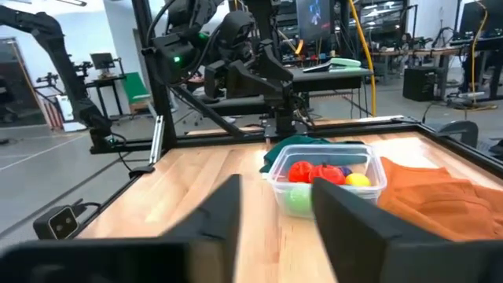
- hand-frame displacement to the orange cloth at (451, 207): right 0.242 m; down 0.130 m; forward 0.176 m
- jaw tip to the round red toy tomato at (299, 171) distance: 0.364 m
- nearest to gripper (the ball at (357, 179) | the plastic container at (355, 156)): the ball
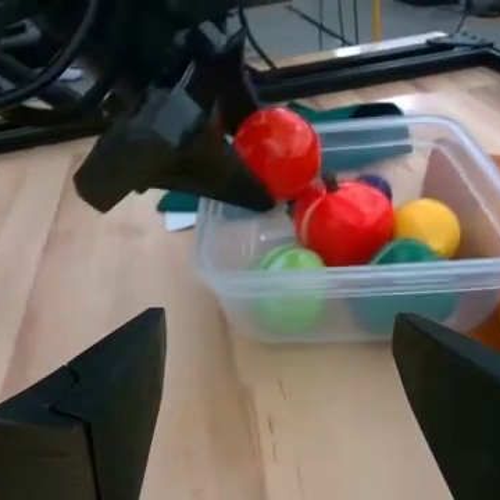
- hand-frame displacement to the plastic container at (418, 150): right 0.126 m; up 0.010 m; forward 0.248 m
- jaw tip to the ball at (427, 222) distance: 0.196 m
